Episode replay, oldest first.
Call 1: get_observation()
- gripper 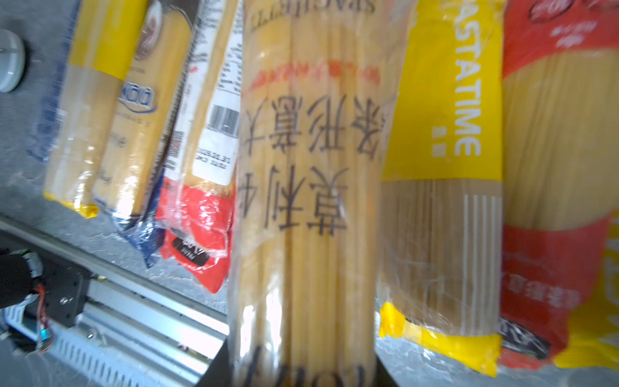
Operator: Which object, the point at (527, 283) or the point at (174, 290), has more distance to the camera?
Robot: It would be the point at (174, 290).
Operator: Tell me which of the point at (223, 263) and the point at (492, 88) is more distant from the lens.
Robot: The point at (223, 263) is farther.
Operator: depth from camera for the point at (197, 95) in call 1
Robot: 189 mm from the camera.
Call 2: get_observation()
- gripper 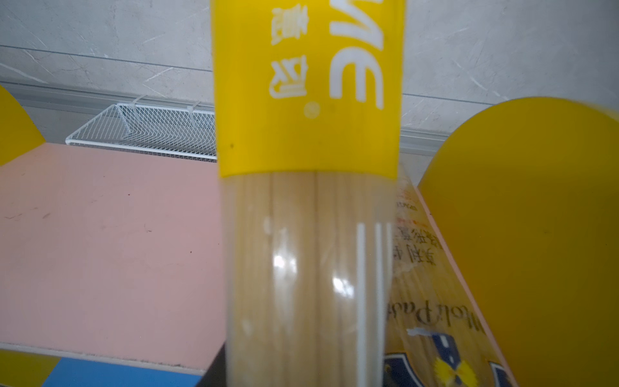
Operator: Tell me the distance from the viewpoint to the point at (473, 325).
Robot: It's 123 mm away.
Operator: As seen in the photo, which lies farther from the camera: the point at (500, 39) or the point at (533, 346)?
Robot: It's the point at (500, 39).
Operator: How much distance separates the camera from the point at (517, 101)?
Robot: 152 mm.
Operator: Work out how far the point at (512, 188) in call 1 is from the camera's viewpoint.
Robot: I'd estimate 152 mm.
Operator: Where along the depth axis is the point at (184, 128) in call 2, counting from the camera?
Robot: It's about 358 mm away.
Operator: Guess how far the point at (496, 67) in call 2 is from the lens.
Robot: The point at (496, 67) in call 2 sits about 288 mm away.
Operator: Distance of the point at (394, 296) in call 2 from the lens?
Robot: Its depth is about 132 mm.
